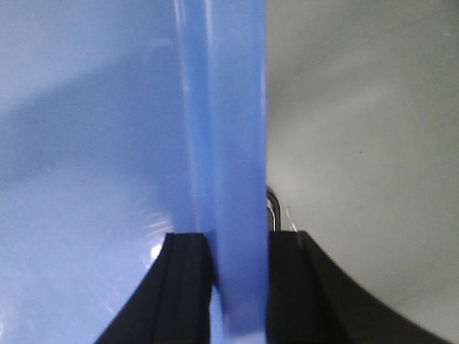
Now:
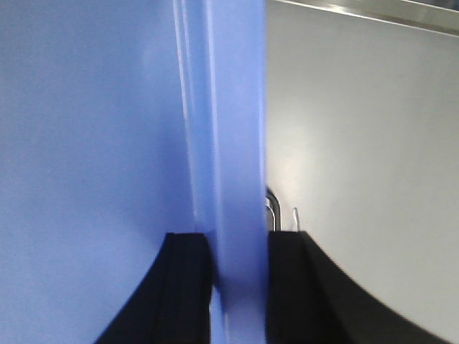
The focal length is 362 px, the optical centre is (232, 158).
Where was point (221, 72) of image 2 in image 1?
[221, 68]
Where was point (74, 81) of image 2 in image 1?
[71, 78]
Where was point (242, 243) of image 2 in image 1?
[241, 242]
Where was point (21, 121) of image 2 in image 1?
[18, 119]
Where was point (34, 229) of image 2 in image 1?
[31, 229]
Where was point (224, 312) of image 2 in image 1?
[224, 314]
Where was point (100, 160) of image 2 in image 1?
[98, 159]
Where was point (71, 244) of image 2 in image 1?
[69, 243]
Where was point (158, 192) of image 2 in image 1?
[156, 191]
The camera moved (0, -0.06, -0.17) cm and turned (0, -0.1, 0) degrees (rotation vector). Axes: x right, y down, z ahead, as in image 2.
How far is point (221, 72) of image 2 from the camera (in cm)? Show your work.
Same point in image 1: (221, 68)
Lens distortion: small
Without the rotation = (221, 68) rotated by (0, 0.1, 0) degrees = (222, 68)
Shift in y = 68 - 72 = -4 px, too small to triangulate
Estimated depth ≈ 9.2 cm
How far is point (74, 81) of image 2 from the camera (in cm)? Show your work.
Same point in image 1: (71, 78)
Lens distortion: small
Without the rotation = (71, 78) rotated by (0, 0.1, 0) degrees = (72, 78)
Shift in y = 78 - 81 = -3 px, too small to triangulate
Estimated depth ≈ 14.3 cm
